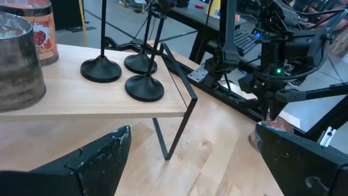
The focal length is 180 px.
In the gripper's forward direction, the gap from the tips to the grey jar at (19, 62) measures 9 cm.
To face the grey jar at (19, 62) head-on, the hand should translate 17 cm left and 3 cm up.
